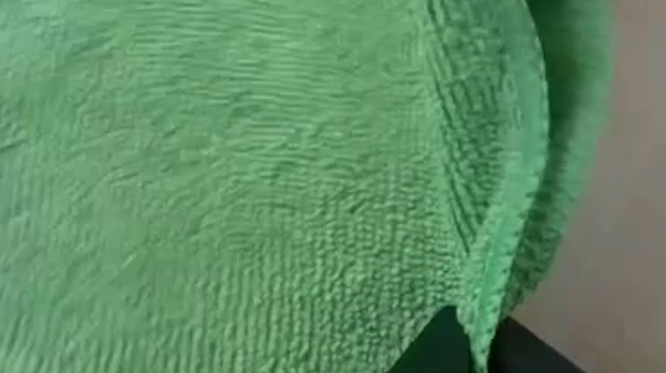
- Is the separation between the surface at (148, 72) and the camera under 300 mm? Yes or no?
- Yes
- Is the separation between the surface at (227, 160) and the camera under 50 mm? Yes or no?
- No
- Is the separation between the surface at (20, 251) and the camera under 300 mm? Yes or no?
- Yes
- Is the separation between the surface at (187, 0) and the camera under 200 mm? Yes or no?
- Yes
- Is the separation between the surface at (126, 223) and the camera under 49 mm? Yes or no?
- No
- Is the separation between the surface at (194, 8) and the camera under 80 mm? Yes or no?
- No
